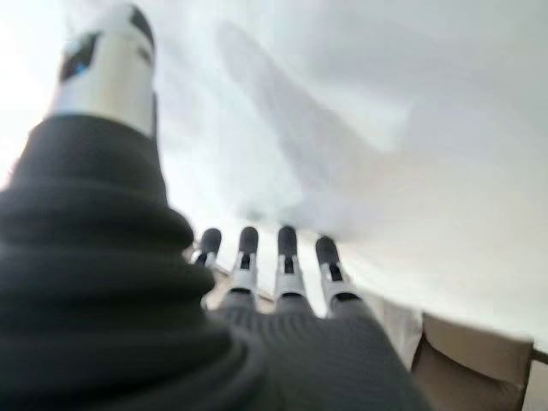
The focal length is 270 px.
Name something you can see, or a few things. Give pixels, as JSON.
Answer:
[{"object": "cloth", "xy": [385, 128]}]

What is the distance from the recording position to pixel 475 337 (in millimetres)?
463

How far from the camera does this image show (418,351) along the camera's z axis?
57.8cm
